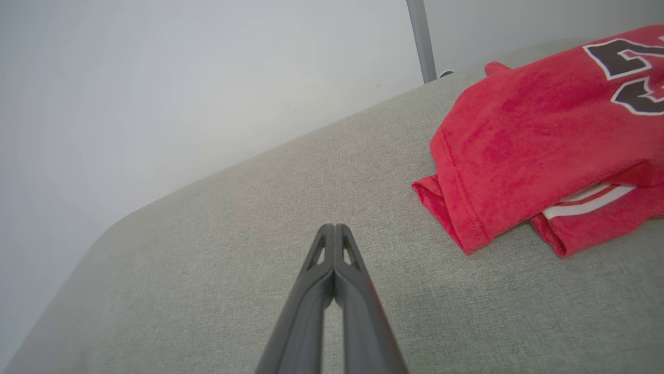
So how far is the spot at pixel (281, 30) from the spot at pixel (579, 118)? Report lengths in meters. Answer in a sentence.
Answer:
A string stretched from the spot at pixel (281, 30) to the spot at pixel (579, 118) would measure 0.555 m.
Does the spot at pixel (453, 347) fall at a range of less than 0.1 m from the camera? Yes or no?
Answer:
no
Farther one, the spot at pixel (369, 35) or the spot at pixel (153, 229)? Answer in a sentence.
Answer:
Between the spot at pixel (369, 35) and the spot at pixel (153, 229), the more distant from the lens is the spot at pixel (369, 35).
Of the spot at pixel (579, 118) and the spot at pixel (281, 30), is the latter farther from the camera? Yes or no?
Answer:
yes
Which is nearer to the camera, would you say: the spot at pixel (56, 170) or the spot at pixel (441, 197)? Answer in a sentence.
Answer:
Between the spot at pixel (56, 170) and the spot at pixel (441, 197), the one closer to the camera is the spot at pixel (441, 197).
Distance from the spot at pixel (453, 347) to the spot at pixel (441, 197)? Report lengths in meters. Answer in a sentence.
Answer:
The spot at pixel (453, 347) lies at a distance from the spot at pixel (441, 197) of about 0.117 m.
